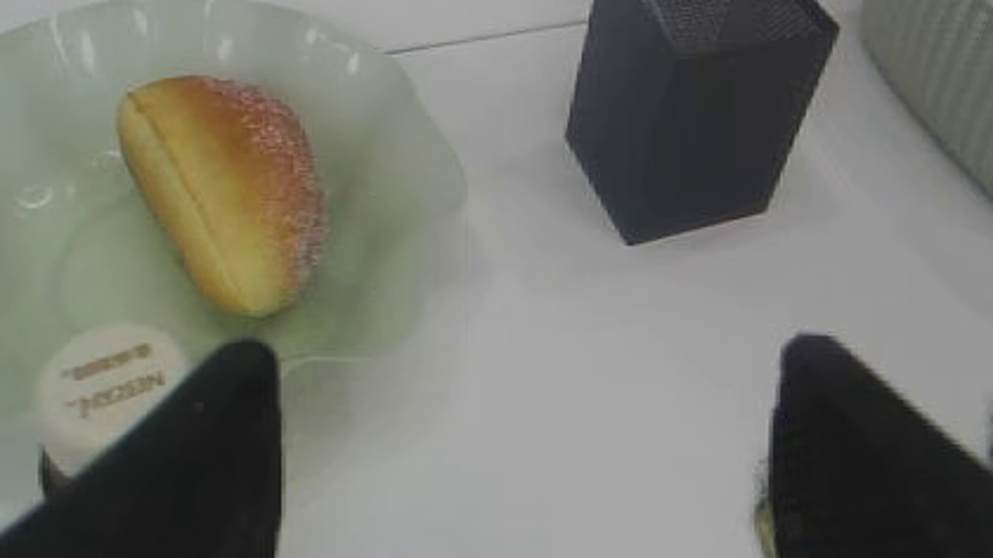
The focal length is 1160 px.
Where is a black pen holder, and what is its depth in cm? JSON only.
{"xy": [708, 46], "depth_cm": 43.3}
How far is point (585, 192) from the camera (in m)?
0.521
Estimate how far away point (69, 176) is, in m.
0.485
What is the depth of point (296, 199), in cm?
43.3
